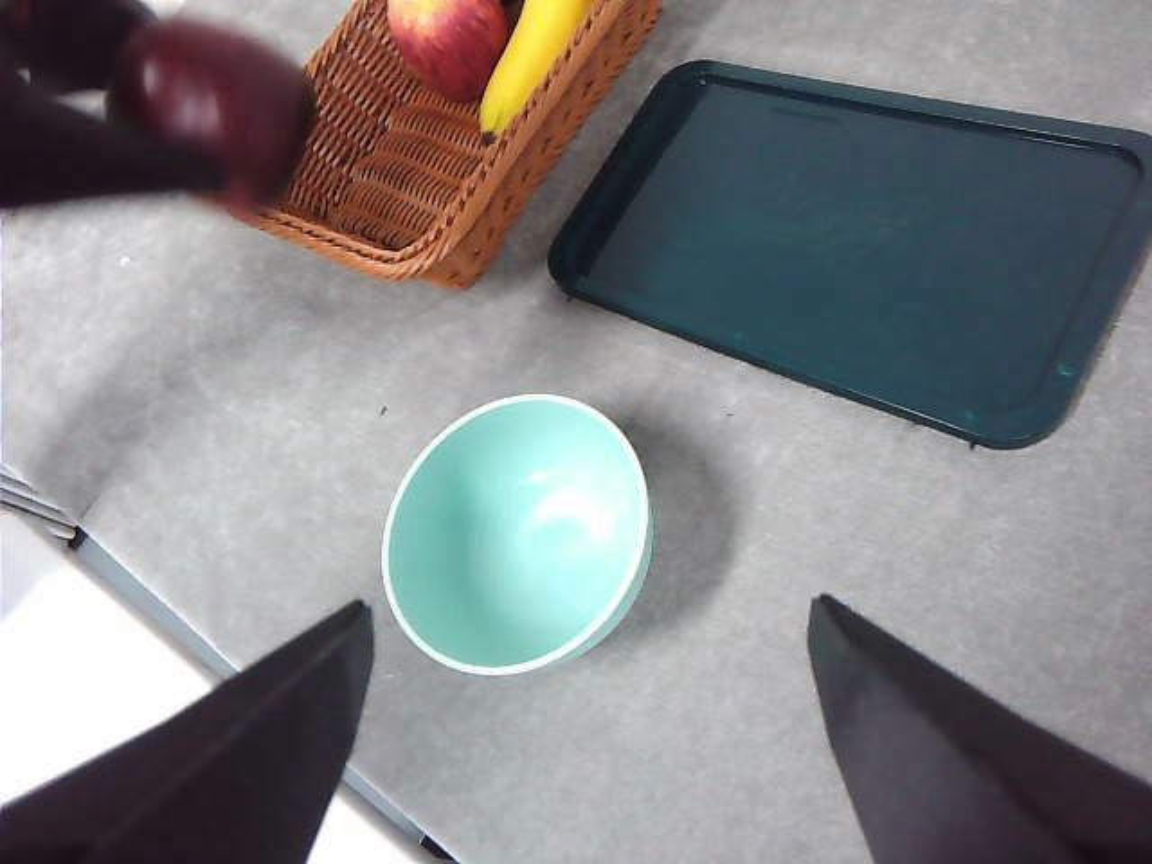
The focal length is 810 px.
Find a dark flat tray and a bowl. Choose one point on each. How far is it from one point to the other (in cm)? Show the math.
Dark flat tray: pixel (854, 245), depth: about 39.1 cm
Bowl: pixel (521, 535), depth: about 38.6 cm
Gap in the image plane: about 21.2 cm
Depth gap = 39.1 - 38.6 = 0.5 cm
Total distance = sqrt(gap in the image plane^2 + depth gap^2) = sqrt(21.2^2 + 0.5^2) = 21.2 cm
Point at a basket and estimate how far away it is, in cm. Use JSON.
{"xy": [432, 179], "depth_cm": 51.4}
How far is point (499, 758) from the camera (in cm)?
35.2
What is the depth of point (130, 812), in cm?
7.0
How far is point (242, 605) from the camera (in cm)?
43.6
